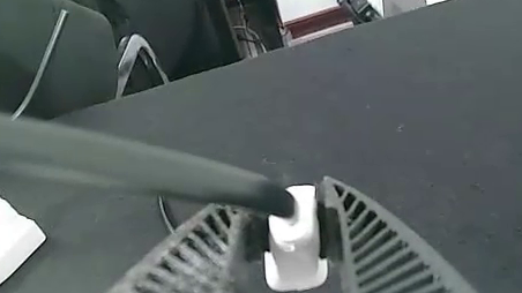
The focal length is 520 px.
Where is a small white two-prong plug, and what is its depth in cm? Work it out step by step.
Pixel: (295, 262)
Edges: (296, 186), (296, 291)
Size in pixels = 291 - 186 = 105 px
Physical size: about 2.5 cm
Distance = focal length * physical size / size in pixels = 520 * 2.5 / 105 = 12.4 cm
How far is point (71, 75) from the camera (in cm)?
50.8
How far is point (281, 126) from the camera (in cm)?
38.9
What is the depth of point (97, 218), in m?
0.36
